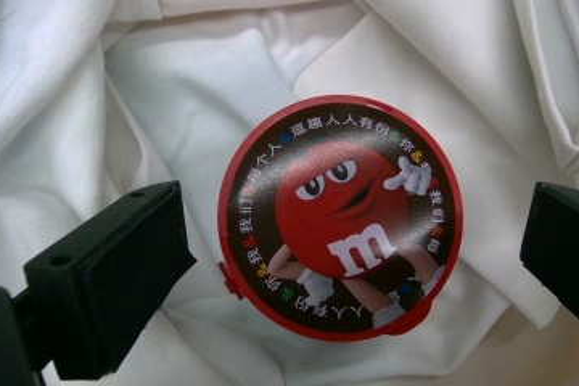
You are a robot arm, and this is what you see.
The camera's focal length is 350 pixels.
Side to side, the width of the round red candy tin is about 6.2 cm.
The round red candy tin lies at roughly 8.8 cm from the camera.
